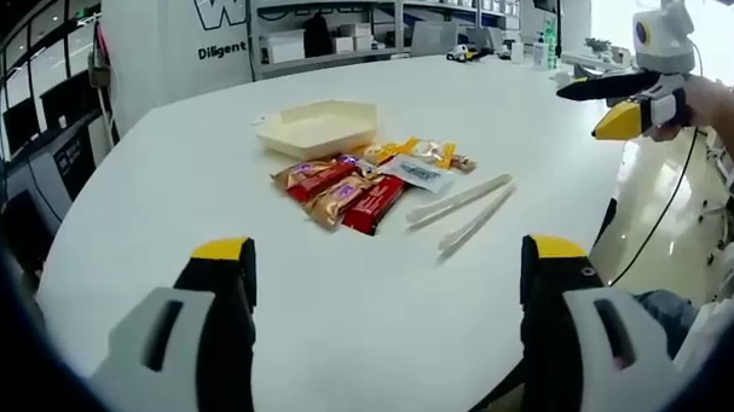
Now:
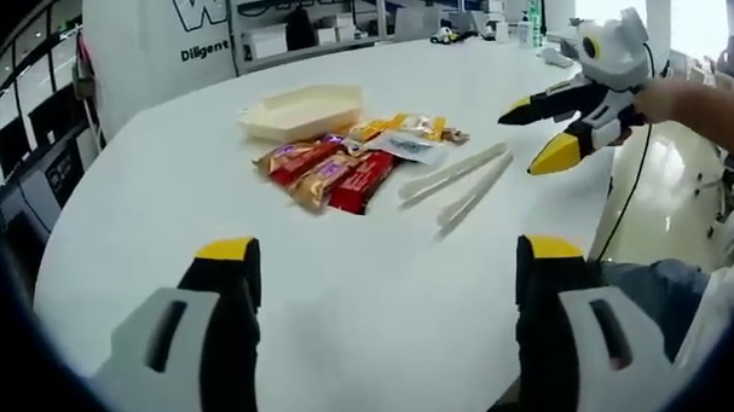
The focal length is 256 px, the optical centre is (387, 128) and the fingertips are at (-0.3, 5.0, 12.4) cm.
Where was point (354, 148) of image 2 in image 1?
[368, 170]
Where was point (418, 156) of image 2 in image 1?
[427, 183]
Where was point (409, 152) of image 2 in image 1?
[419, 179]
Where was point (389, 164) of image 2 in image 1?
[400, 189]
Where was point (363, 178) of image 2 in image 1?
[375, 201]
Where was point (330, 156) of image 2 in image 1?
[345, 177]
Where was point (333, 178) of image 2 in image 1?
[347, 199]
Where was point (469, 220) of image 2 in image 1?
[470, 246]
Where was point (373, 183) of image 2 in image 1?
[383, 206]
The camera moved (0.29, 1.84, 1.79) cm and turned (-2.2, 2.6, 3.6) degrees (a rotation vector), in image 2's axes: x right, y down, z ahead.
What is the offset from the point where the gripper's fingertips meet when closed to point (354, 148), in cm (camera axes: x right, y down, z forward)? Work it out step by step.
Same point in image 1: (368, 170)
Lens distortion: small
With the camera's turn undone = (368, 170) rotated by (2.2, -2.6, -3.6) degrees = (359, 162)
Parallax in y = 162 - 148 = 14 px
Pixels from centre = 162 - 128 = 34 px
Depth = (focal length * move down - pixels from centre * move ahead) / parallax = (256 * 1.84 - 34 * 1.79) / 14 = (471.04 - 60.86) / 14 = 410.18 / 14 = 29.3 cm
Right of the camera = (x - centre x) * depth / focal length = (354 - 387) * 29.3 / 256 = -3.8 cm
Down from the camera = (y - centre y) * depth / focal length = (148 - 128) * 29.3 / 256 = 2.3 cm
From the fingertips = (right, down, depth) - fingertips = (-3.8, 2.3, 29.3) - (-0.3, 5.0, 12.4) = (-3.5, -2.7, 16.9) cm
Between the fingers? no
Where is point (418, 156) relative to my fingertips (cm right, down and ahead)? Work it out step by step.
Same point in image 1: (427, 183)
Lens distortion: too large to triangulate
Depth by eye: about 25.9 cm
Right of the camera = (x - centre x) * depth / focal length = (418 - 387) * 25.9 / 256 = 3.1 cm
Down from the camera = (y - centre y) * depth / focal length = (156 - 128) * 25.9 / 256 = 2.8 cm
From the fingertips = (right, down, depth) - fingertips = (3.1, 2.8, 25.9) - (-0.3, 5.0, 12.4) = (3.4, -2.2, 13.5) cm
Between the fingers? no
